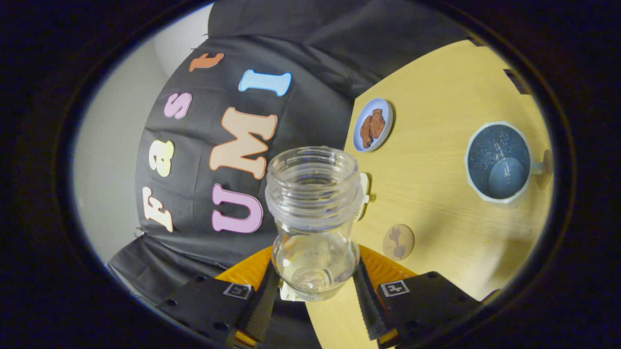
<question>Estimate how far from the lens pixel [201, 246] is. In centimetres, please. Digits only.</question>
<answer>70.4</answer>
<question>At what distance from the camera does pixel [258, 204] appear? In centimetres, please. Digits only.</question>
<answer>75.7</answer>
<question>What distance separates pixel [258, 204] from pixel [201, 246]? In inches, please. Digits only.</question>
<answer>19.5</answer>
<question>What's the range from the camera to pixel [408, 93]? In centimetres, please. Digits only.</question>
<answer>34.9</answer>
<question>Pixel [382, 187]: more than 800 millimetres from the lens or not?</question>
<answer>no</answer>
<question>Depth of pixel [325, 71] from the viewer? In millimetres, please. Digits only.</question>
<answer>790</answer>
